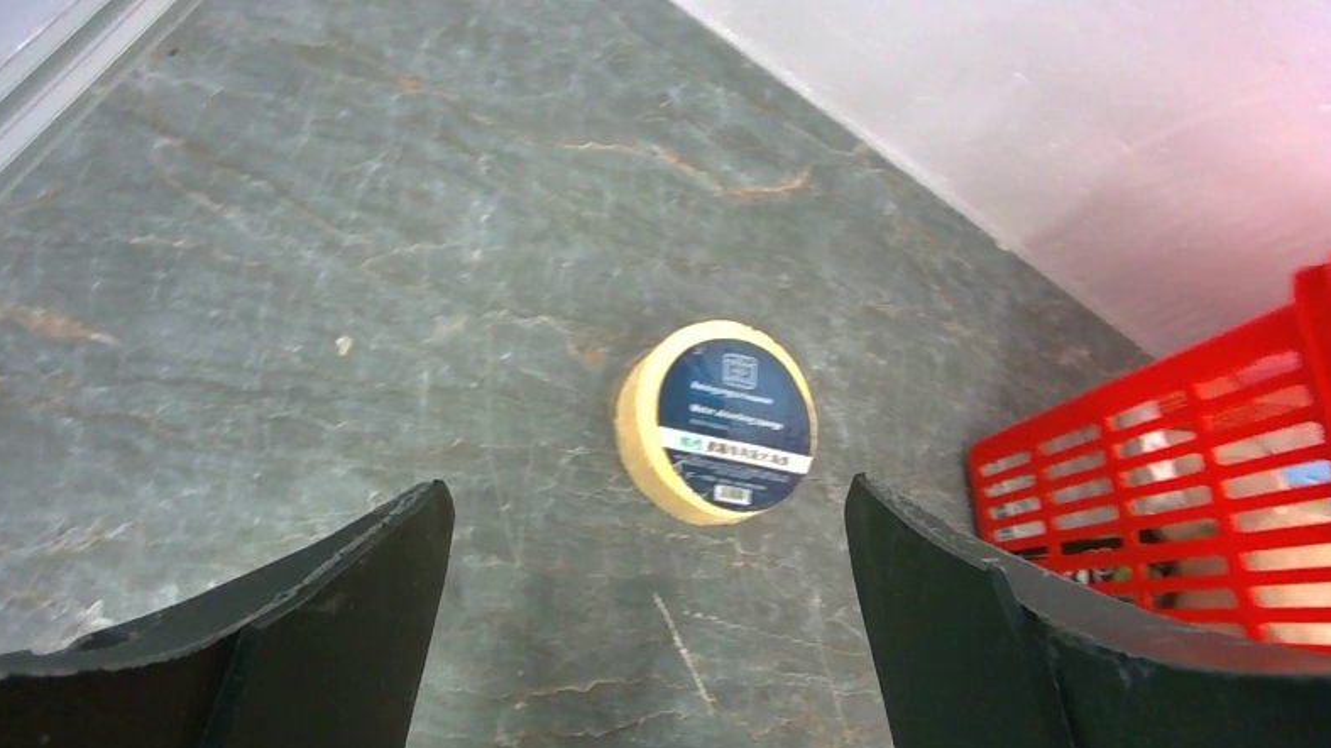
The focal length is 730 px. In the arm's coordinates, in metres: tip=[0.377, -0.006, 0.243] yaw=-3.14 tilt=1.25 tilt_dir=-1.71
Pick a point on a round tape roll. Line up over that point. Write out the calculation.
Round tape roll: at (712, 401)
Going straight down, the gripper lands at: (460, 596)
Offset right in the image ≈ 0.113 m
Offset up in the image ≈ 0.100 m
Image right, in the arm's axes = (cos(yaw), sin(yaw)) = (cos(-3.14), sin(-3.14)) = (-1.000, -0.002)
Image up, in the arm's axes = (-sin(yaw), cos(yaw)) = (0.002, -1.000)
Move = offset right * image right + offset up * image up = 0.113 * (-1.000, -0.002) + 0.100 * (0.002, -1.000) = (-0.113, -0.100) m
Goal = tip + move = (0.377, -0.006) + (-0.113, -0.100) = (0.264, -0.106) m
Distance to move = sqrt((-0.113)^2 + (-0.100)^2) = 0.151 m
Lined up already (within 0.02 m)? 0.151 >= 0.02, so no
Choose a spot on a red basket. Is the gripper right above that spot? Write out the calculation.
Red basket: at (1140, 491)
Going straight down, the gripper lands at: (460, 596)
Offset right in the image ≈ 0.311 m
Offset up in the image ≈ 0.051 m
Image right, in the arm's axes = (cos(yaw), sin(yaw)) = (cos(-3.14), sin(-3.14)) = (-1.000, -0.002)
Image up, in the arm's axes = (-sin(yaw), cos(yaw)) = (0.002, -1.000)
Move = offset right * image right + offset up * image up = 0.311 * (-1.000, -0.002) + 0.051 * (0.002, -1.000) = (-0.311, -0.052) m
Goal = tip + move = (0.377, -0.006) + (-0.311, -0.052) = (0.066, -0.058) m
Distance to move = sqrt((-0.311)^2 + (-0.052)^2) = 0.315 m
Lined up (within 0.02 m)? 0.315 >= 0.02, so no
